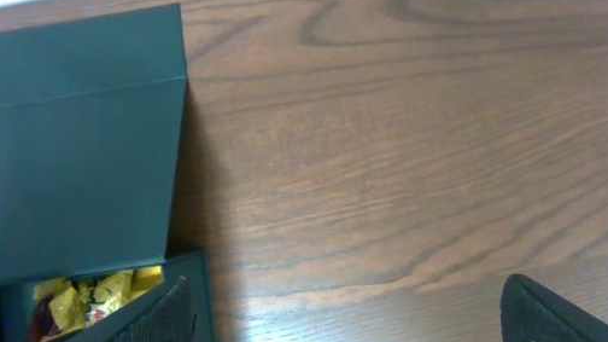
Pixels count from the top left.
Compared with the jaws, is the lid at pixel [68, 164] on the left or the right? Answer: For the lid at pixel [68, 164], it's left.
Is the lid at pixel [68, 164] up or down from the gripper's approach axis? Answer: Go down.
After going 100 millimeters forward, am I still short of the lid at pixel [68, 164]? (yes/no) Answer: Yes.
